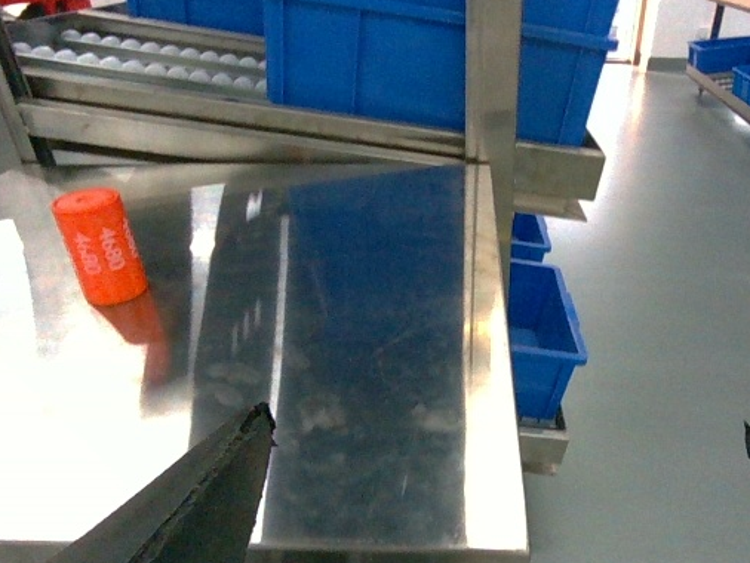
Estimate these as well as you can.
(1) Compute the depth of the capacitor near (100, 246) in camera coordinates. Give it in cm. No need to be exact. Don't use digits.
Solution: Forty-five centimetres.
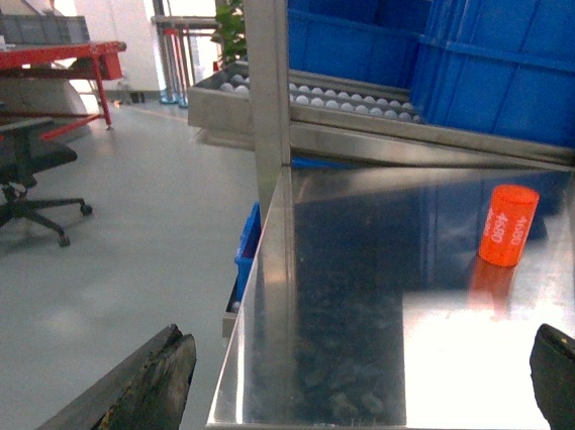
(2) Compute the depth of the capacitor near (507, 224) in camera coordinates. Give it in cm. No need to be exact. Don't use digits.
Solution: Forty-four centimetres.
